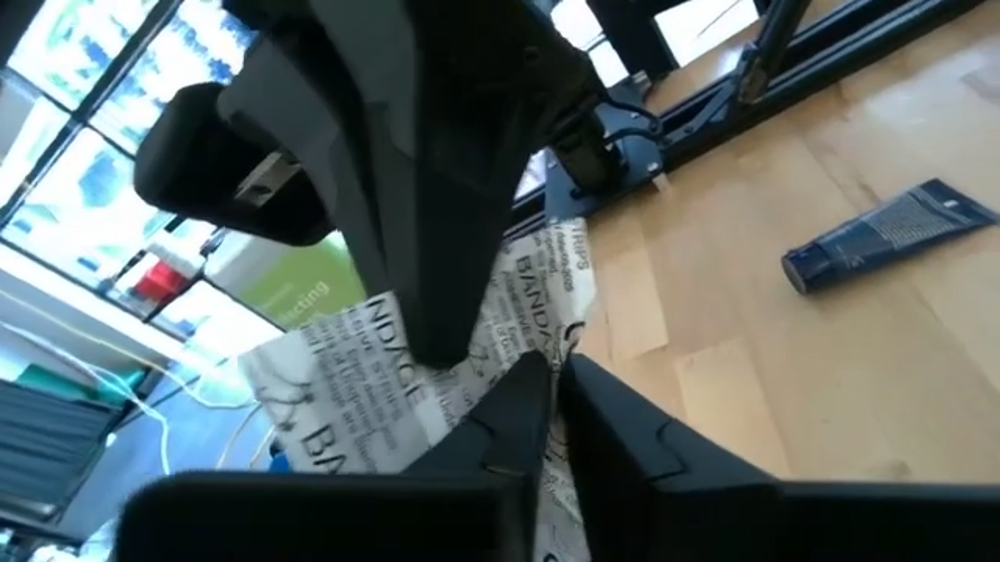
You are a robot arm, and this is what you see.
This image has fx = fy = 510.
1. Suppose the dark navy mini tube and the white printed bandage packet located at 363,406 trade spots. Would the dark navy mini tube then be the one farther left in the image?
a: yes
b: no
a
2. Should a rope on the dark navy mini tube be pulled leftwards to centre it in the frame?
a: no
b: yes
b
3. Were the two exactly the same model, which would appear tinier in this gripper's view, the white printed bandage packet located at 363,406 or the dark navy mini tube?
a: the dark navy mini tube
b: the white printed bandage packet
a
